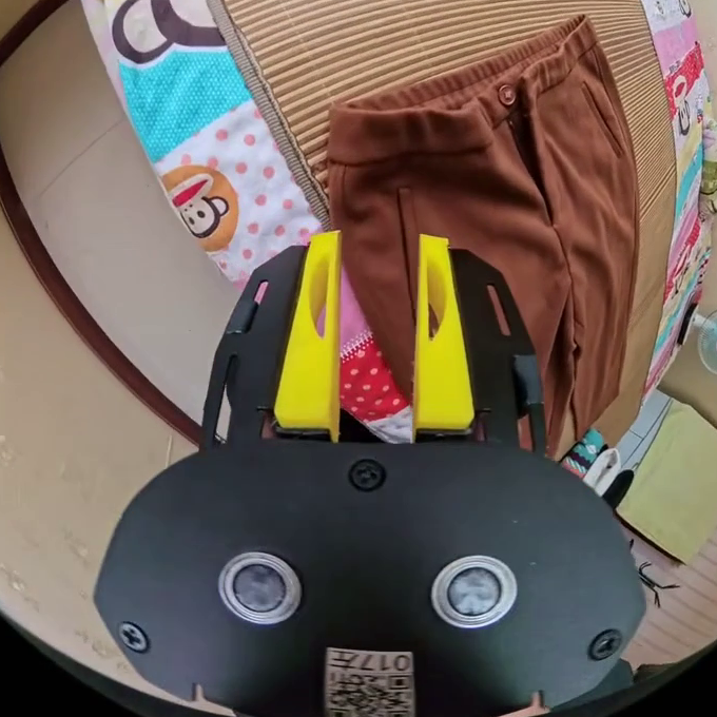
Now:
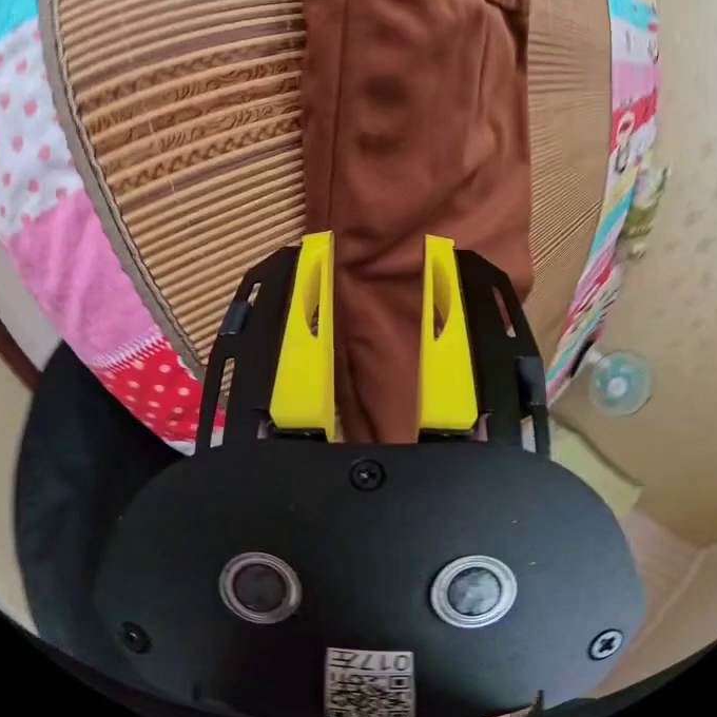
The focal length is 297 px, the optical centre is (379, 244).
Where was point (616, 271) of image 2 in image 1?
[704, 228]
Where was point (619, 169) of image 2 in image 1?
[684, 130]
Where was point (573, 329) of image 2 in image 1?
[674, 293]
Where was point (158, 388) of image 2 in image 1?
[375, 372]
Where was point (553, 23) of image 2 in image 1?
[598, 26]
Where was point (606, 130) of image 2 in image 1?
[664, 98]
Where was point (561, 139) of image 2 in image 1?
[628, 121]
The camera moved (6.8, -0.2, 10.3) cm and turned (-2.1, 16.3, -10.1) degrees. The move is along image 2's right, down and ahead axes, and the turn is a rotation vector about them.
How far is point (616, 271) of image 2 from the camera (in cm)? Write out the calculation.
In image 1: (704, 228)
Lens distortion: too large to triangulate
Depth ≈ 117.1 cm
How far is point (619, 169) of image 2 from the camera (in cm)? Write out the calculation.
In image 1: (684, 130)
Lens distortion: too large to triangulate
Depth ≈ 67.6 cm
